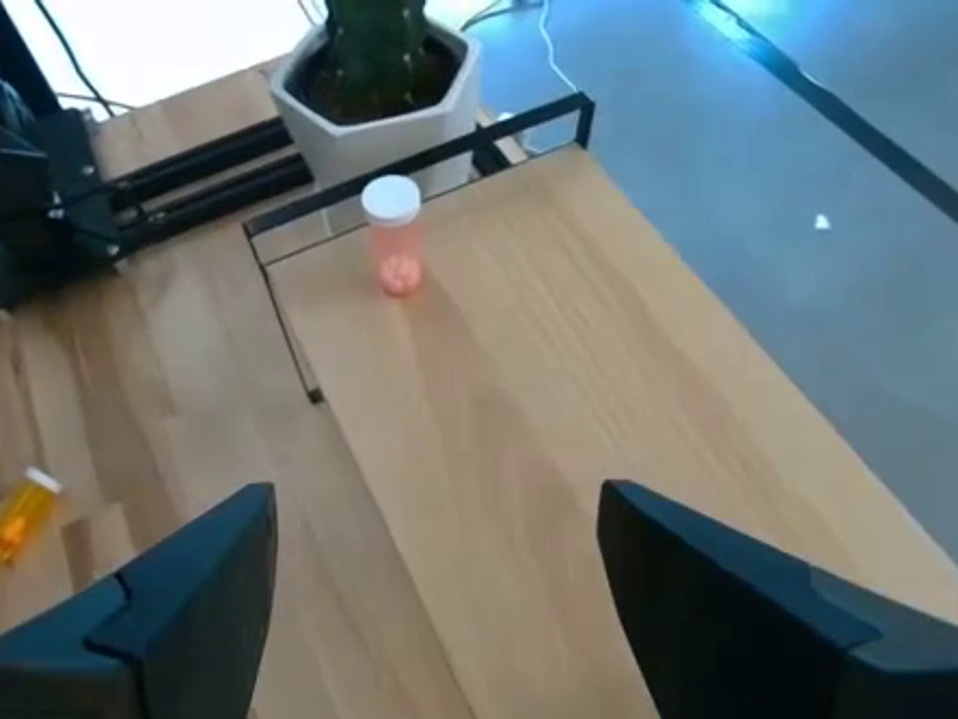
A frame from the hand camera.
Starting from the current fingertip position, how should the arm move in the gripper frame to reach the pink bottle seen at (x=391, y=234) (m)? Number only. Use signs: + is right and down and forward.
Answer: -0.007, -0.008, 0.233
